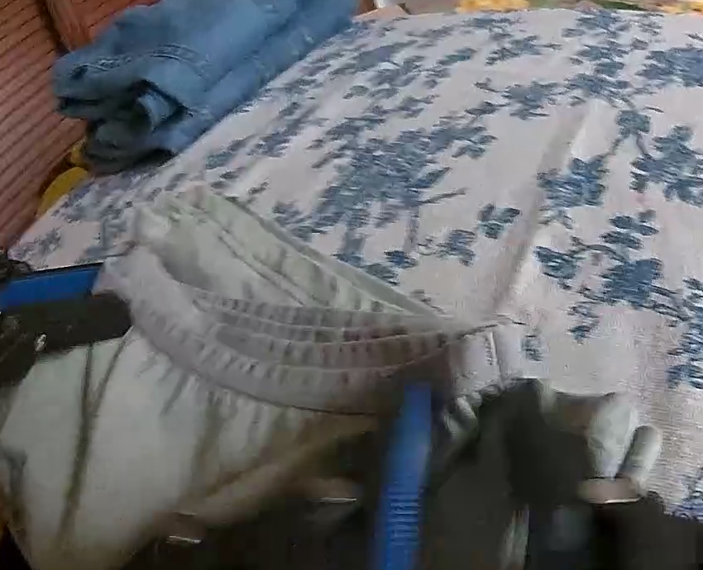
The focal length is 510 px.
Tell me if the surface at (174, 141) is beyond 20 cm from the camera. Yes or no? Yes
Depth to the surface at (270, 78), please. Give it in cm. About 35.0 cm
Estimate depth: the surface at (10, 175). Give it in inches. About 26.9 in
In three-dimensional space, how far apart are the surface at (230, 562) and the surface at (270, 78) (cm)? About 33.6 cm
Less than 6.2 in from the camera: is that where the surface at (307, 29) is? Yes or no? No
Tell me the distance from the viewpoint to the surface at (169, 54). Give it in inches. About 12.6 in
